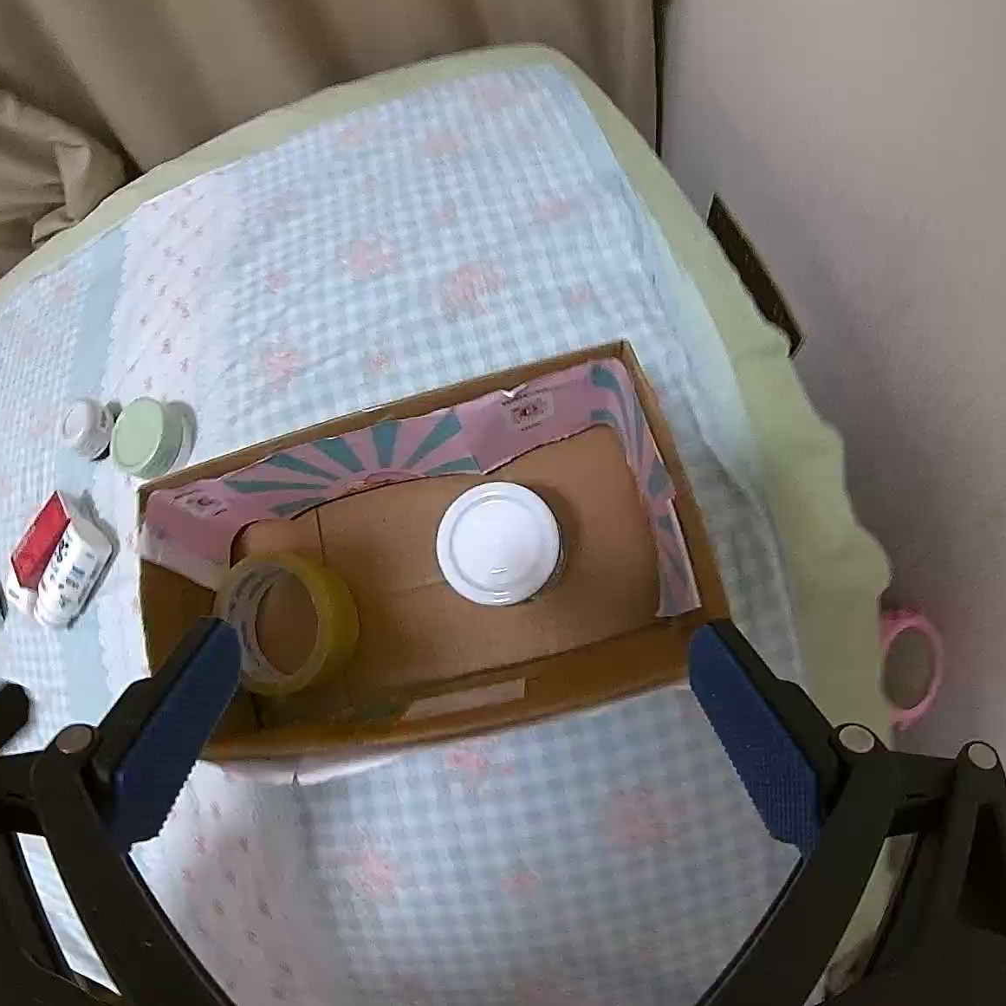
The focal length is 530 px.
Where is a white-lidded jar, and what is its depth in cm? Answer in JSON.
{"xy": [499, 543], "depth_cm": 28.9}
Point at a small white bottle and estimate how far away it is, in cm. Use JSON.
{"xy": [87, 426], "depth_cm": 41.2}
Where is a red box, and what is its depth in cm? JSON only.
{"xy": [40, 543], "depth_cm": 39.1}
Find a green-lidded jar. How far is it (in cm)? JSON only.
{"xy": [152, 435], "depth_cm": 39.0}
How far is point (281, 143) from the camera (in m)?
0.520
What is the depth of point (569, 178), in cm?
41.5
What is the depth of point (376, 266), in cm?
43.2
